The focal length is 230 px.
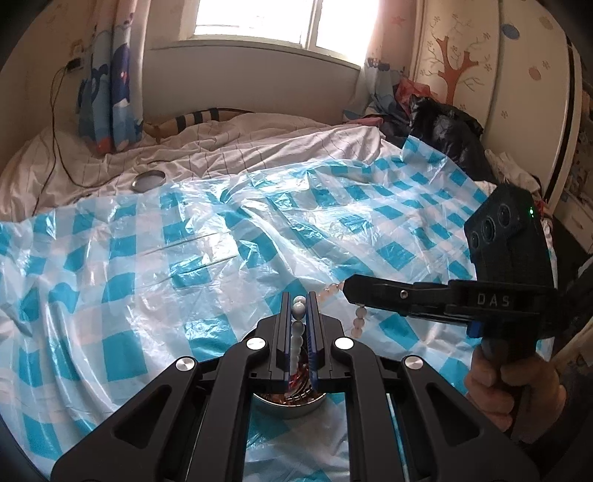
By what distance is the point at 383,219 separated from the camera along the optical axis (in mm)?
474

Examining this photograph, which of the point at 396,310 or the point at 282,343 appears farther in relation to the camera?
the point at 396,310

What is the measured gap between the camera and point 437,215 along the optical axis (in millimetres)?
545

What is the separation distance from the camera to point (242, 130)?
0.783 metres

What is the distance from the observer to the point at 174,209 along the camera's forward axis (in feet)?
1.392

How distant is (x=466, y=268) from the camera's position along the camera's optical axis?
377mm

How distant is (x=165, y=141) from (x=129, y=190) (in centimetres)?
29.1

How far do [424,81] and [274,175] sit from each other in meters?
1.573

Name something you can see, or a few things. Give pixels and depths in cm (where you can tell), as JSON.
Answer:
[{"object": "black cable", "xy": [53, 129]}, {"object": "blue-and-white checked plastic sheet", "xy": [222, 241], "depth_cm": 37.2}, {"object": "round metal tin", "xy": [315, 404], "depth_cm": 16.8}]

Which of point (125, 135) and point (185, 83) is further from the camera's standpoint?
point (185, 83)

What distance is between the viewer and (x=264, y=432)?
0.160 metres

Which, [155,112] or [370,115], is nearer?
[155,112]

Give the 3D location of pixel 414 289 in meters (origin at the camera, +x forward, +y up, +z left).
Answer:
(0.122, -0.029, -0.073)

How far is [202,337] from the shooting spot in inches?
9.20

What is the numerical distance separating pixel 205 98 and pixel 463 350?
3.729 feet

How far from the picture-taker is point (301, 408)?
162 millimetres

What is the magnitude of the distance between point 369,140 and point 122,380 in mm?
1040

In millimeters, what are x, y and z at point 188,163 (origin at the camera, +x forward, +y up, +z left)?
(586, 227, 309)
